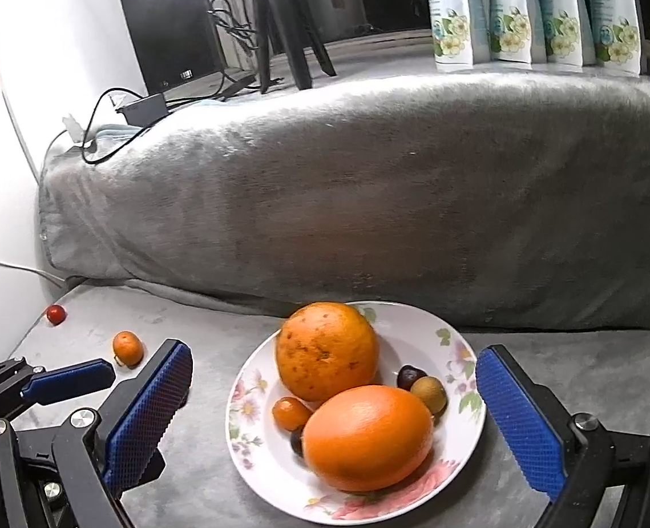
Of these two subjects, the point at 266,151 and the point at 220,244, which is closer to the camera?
the point at 266,151

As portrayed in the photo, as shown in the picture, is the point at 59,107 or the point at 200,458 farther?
the point at 59,107

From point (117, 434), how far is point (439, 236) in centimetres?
22.4

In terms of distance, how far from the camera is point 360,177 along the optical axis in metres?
0.229

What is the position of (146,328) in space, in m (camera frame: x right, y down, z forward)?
(-0.211, 0.078, 0.373)

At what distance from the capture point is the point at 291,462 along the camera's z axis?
8.35 inches

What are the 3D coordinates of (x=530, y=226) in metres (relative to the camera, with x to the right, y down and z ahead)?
(0.138, -0.024, 0.207)

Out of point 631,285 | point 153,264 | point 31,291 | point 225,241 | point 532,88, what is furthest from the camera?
point 31,291

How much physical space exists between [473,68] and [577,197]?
18.6 cm

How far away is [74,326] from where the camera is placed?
41.2 cm

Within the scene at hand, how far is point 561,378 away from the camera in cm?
20.8

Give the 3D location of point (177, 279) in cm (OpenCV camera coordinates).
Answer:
(-17.9, 2.0, 40.0)

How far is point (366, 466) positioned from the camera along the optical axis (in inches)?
6.30

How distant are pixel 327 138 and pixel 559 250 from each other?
0.587 feet

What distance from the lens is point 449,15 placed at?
0.901 feet

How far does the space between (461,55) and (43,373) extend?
1.427 feet

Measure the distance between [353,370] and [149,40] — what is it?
885 millimetres

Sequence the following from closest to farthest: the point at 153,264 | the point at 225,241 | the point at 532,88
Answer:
the point at 532,88 < the point at 225,241 < the point at 153,264

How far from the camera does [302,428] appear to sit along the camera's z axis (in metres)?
0.222

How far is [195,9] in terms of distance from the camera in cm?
77.2

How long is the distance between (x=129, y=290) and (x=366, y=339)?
0.379 metres

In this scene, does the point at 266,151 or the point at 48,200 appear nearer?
the point at 266,151

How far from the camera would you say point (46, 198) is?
0.425m
